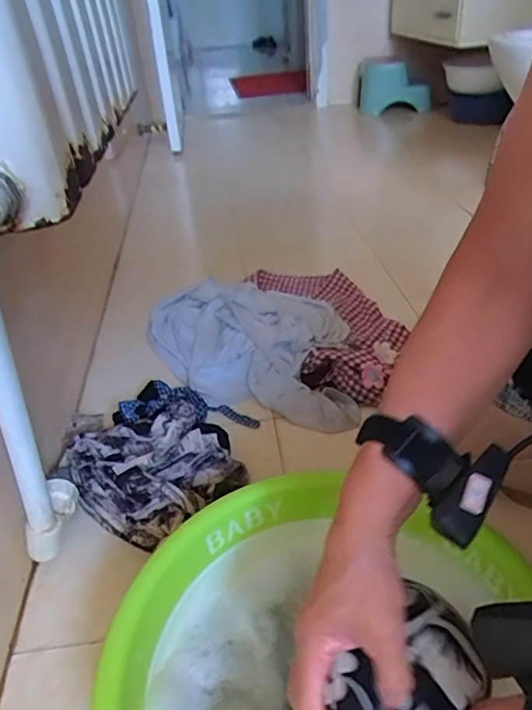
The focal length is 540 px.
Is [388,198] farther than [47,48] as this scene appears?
Yes

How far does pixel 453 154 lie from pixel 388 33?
2.709 ft

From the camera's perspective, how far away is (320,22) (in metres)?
2.443

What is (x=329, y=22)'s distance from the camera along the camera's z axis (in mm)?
2421

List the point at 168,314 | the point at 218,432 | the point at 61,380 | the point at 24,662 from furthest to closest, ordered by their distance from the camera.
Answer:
the point at 168,314 → the point at 61,380 → the point at 218,432 → the point at 24,662

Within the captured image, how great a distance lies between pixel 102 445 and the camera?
0.679 metres

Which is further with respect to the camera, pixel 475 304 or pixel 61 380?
pixel 61 380

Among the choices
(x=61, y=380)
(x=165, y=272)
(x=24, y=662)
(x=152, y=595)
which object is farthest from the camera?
(x=165, y=272)

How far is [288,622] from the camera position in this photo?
480 mm

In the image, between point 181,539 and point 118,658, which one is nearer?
point 118,658

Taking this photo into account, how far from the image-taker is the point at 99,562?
0.615 m

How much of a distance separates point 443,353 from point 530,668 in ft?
0.617

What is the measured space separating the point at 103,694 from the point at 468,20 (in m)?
2.143

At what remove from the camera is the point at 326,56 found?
8.169 ft

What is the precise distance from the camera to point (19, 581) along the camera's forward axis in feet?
1.889

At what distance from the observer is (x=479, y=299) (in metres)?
0.365

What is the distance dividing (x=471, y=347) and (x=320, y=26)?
2.542 m

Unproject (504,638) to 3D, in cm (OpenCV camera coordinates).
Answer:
(13.0, 15.5, 29.6)

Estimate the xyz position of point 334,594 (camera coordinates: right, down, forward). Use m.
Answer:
(0.043, 0.150, 0.339)

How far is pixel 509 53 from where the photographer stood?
3.884 feet

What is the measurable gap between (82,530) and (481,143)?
1998 mm

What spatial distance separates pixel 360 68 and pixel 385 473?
2.528 metres

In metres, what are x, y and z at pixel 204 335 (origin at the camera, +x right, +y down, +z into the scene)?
(-0.108, -0.035, 0.955)
